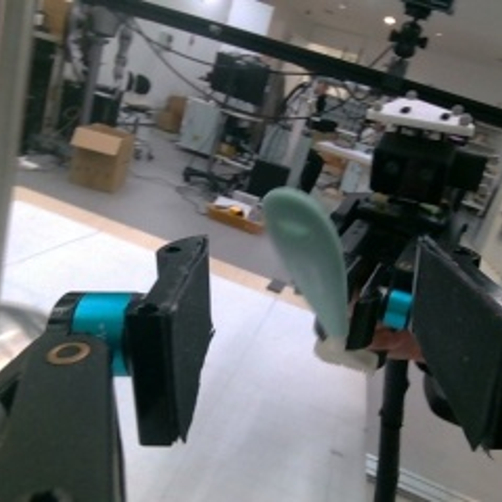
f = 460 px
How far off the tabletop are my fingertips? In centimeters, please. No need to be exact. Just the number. 19
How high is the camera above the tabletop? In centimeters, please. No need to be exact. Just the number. 23
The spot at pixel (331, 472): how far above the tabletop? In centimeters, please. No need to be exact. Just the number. 0
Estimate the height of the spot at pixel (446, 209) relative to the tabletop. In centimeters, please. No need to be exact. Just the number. 20
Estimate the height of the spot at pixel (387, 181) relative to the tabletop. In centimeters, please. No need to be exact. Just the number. 21
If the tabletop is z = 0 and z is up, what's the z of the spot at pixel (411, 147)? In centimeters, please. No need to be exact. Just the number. 23
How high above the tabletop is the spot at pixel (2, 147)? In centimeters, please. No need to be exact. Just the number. 16
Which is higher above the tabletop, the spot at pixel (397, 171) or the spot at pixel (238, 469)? spot at pixel (397, 171)
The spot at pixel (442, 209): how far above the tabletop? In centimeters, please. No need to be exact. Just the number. 20
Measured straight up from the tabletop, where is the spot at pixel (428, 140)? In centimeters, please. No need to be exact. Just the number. 23
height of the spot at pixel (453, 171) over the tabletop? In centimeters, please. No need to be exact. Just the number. 22
